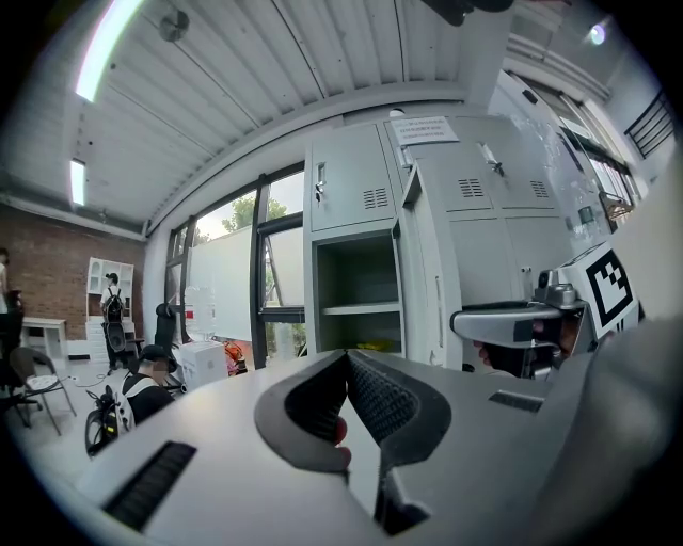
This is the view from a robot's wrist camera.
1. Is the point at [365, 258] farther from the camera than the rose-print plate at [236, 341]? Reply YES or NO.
no rose-print plate in this image
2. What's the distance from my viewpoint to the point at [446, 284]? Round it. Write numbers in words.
six inches
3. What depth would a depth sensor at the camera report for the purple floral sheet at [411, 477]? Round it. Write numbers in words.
not in frame
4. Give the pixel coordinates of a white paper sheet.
[424, 130]
